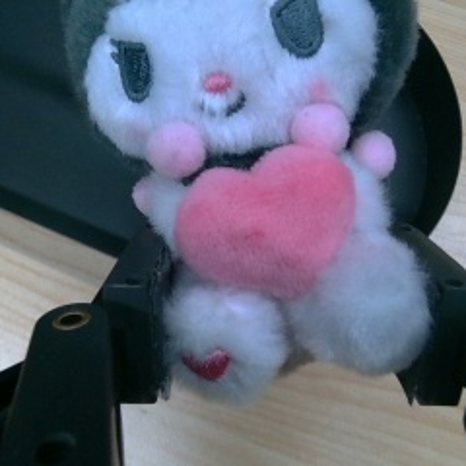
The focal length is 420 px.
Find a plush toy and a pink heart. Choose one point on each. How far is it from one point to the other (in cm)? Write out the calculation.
Plush toy: at (239, 90), depth ≈ 7.6 cm
Pink heart: at (265, 218), depth ≈ 7.0 cm
Gap across the image ≈ 2.4 cm
Depth gap = 7.6 - 7.0 = 0.6 cm
Total distance = √(gap across the image² + depth gap²) = √(2.4² + 0.6²) = 2.5 cm
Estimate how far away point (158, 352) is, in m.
0.078
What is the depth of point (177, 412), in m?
0.174
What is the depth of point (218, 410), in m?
0.174
